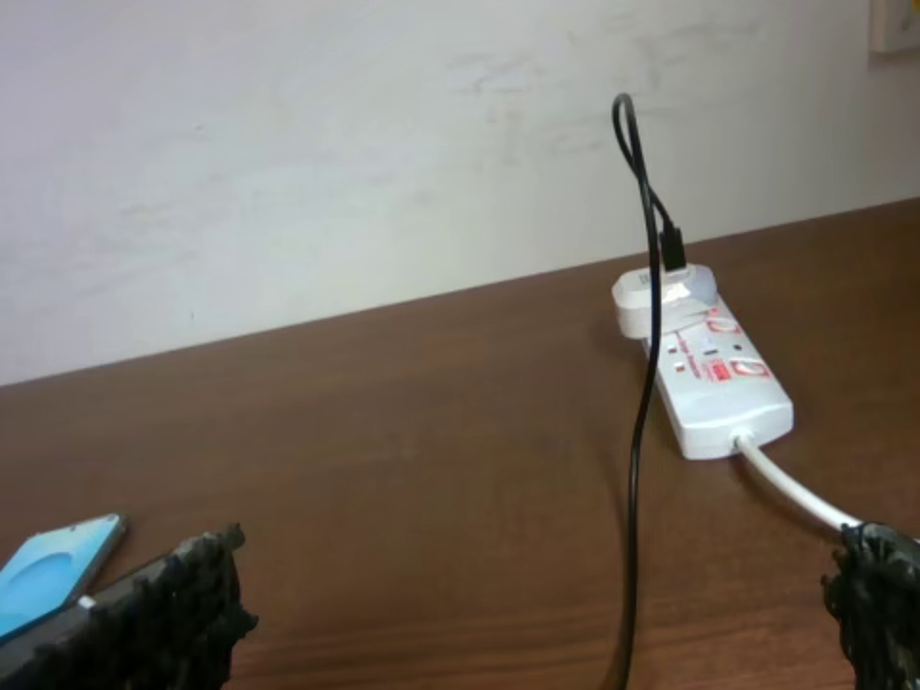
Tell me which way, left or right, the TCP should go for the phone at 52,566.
left
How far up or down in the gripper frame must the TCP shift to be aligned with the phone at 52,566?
down 8.2 inches
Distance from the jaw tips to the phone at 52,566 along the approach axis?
around 8.3 inches
